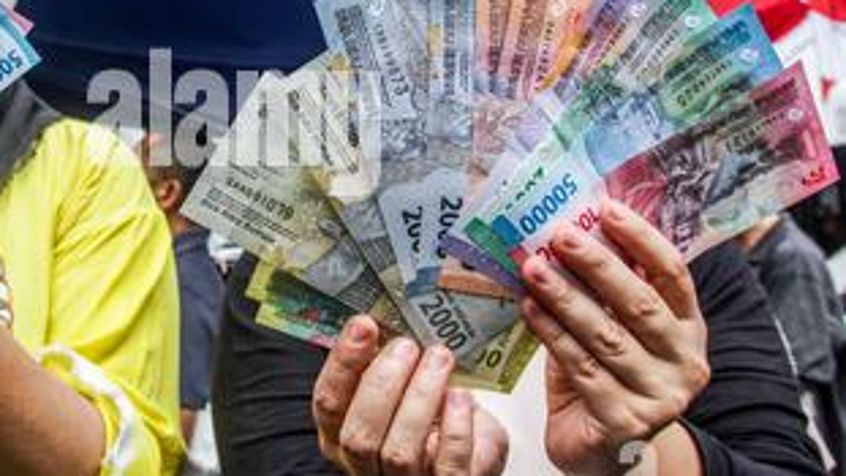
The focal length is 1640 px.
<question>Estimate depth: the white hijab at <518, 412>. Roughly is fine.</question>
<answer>1.33m</answer>
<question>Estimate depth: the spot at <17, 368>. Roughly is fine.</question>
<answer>1.16m</answer>
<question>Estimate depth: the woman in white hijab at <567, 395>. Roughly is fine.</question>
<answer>1.13m</answer>
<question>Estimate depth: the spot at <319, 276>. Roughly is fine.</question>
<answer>1.14m</answer>
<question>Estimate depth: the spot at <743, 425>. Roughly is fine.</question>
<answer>1.24m</answer>
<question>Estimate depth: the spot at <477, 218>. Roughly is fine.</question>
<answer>1.08m</answer>
